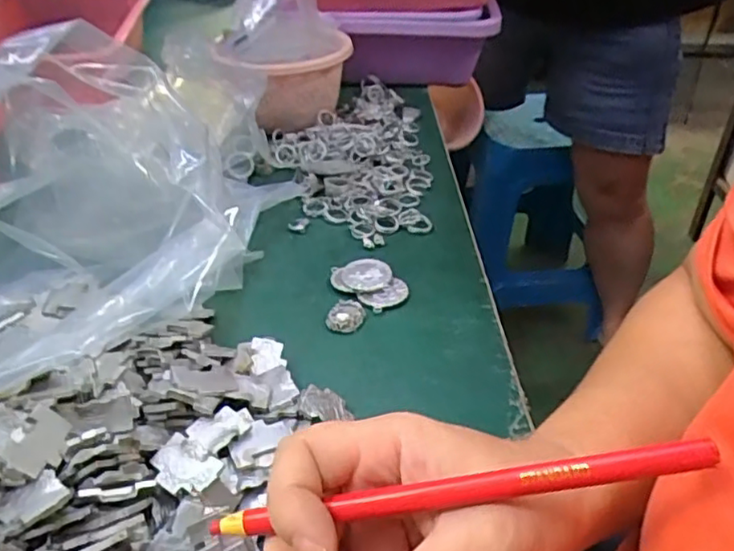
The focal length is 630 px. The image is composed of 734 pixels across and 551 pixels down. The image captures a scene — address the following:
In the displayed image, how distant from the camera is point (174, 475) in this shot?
0.31 metres

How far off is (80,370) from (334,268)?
206mm

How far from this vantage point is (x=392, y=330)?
44.0 cm

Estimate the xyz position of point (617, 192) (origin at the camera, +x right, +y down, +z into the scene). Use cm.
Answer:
(43.8, -14.5, 109.7)

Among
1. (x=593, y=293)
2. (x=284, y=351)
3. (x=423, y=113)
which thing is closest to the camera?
(x=284, y=351)

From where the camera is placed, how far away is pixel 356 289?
18.15 inches

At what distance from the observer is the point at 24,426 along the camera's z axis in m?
0.30

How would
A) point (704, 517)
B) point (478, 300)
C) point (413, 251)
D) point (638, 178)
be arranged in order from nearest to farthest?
point (704, 517) → point (478, 300) → point (413, 251) → point (638, 178)

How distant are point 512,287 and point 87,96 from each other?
1037 millimetres

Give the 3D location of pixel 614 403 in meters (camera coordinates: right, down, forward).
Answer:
(0.106, 0.055, 0.269)

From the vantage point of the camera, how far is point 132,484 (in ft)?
0.98

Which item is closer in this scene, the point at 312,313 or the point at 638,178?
the point at 312,313

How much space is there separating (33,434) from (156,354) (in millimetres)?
99

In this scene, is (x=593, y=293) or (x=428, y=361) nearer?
(x=428, y=361)

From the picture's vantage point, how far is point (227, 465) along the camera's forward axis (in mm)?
321

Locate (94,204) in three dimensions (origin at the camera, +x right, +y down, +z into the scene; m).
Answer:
(-0.218, -0.057, 0.503)

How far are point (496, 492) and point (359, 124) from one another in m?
0.50

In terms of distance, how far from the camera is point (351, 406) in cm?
38.0

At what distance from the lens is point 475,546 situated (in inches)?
7.48

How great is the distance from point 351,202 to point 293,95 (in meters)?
0.15

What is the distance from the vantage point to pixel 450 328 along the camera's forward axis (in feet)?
1.44

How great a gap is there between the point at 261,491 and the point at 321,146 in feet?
1.20

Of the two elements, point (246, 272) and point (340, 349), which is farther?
point (246, 272)
